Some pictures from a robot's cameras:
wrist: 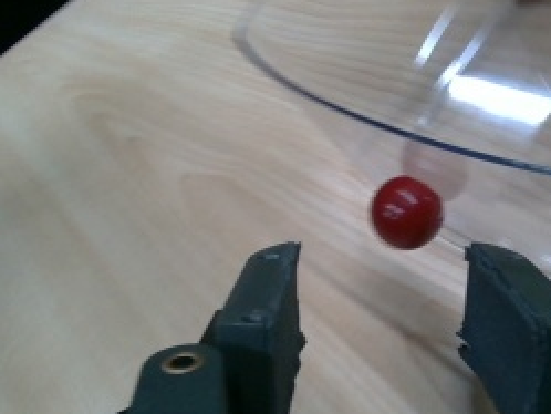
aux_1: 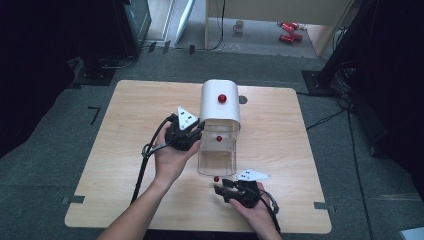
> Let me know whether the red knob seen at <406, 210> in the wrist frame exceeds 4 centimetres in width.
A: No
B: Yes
A
